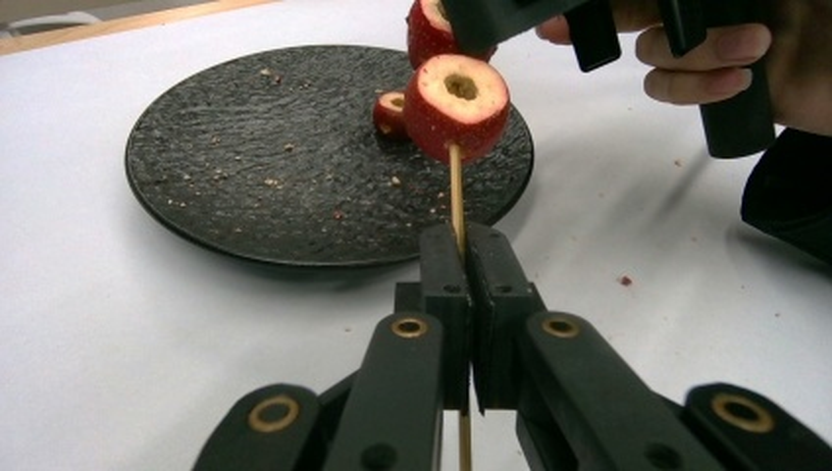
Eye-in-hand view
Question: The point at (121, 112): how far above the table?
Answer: about 0.0 inches

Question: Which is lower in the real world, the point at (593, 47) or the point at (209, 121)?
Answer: the point at (209, 121)

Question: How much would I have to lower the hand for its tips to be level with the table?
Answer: about 2.5 inches

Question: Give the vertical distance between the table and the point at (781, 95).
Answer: about 3.0 inches

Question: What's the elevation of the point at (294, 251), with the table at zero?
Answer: about 0.8 inches

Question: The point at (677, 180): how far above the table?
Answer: about 0.0 inches

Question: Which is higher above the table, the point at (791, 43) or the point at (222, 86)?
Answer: the point at (791, 43)

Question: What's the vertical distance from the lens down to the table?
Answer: about 5.9 inches

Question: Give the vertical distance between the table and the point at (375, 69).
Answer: about 0.7 inches

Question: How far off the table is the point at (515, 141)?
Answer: about 0.8 inches

